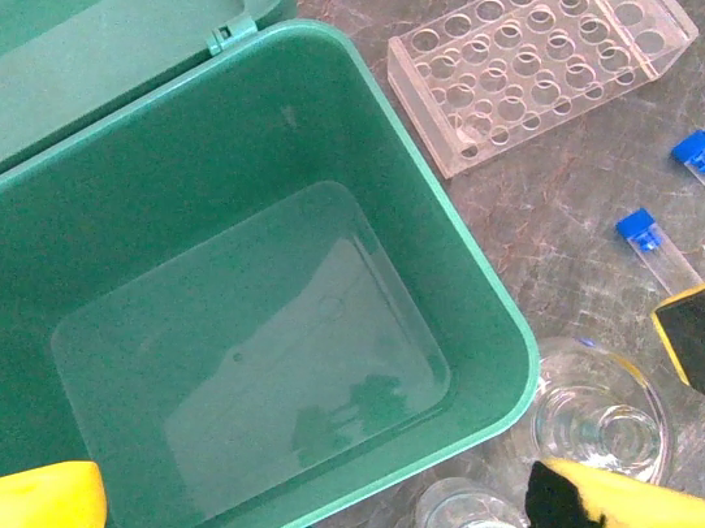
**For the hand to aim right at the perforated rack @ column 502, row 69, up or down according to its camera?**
up

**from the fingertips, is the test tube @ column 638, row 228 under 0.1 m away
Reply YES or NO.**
NO

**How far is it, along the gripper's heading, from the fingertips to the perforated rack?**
0.237 m

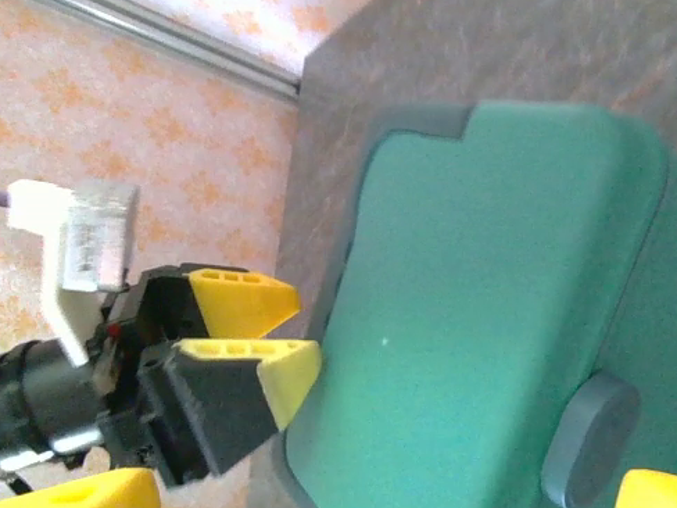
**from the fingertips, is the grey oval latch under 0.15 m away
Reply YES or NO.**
YES

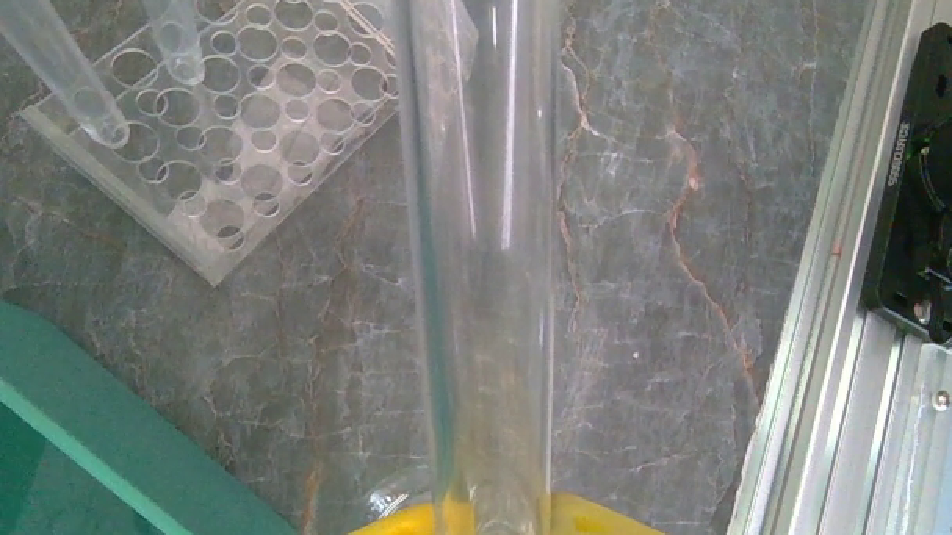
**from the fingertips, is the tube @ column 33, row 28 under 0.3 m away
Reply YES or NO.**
YES

